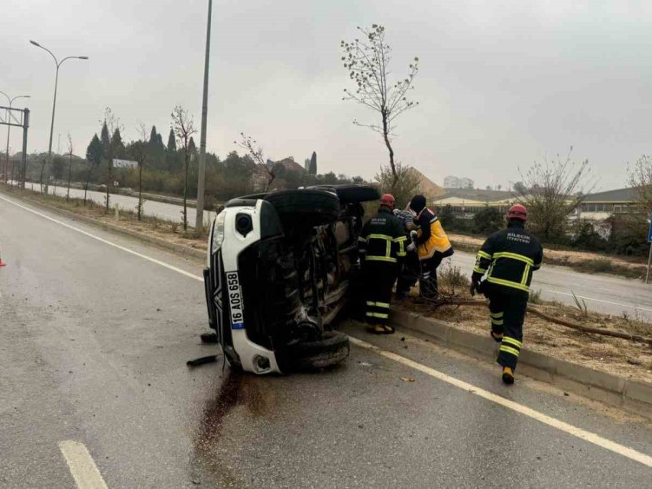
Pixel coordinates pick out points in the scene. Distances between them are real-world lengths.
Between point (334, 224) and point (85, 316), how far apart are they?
3.33 metres

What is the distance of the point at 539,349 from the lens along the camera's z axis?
5.56 m

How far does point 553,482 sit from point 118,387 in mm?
3382

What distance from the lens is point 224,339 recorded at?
15.7 feet

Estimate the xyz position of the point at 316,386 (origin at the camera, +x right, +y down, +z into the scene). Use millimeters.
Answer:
(-81, 1236, 4792)

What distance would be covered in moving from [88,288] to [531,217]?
27854mm

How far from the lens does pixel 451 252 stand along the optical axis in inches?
317

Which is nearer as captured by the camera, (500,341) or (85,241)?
(500,341)

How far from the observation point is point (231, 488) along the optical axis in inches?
123

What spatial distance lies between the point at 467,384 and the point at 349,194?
8.90ft

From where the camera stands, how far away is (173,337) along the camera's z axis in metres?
6.22

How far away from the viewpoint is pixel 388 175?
26.1 m

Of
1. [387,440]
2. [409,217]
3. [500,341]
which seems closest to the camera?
[387,440]

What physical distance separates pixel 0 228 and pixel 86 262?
26.4 ft

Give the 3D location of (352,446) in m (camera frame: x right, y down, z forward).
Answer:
(0.18, 1.35, 3.66)

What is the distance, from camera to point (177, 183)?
183 ft

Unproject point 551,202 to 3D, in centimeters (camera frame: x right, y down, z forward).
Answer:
(1294, -239, 3074)

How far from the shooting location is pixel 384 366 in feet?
17.7

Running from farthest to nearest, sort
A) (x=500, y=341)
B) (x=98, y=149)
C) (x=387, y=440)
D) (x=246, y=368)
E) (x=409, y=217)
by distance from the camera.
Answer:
(x=98, y=149) → (x=409, y=217) → (x=500, y=341) → (x=246, y=368) → (x=387, y=440)

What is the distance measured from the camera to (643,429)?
4.07m

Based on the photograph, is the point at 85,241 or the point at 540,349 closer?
the point at 540,349

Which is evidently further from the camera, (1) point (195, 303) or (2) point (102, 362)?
(1) point (195, 303)

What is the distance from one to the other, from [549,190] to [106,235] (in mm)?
23869
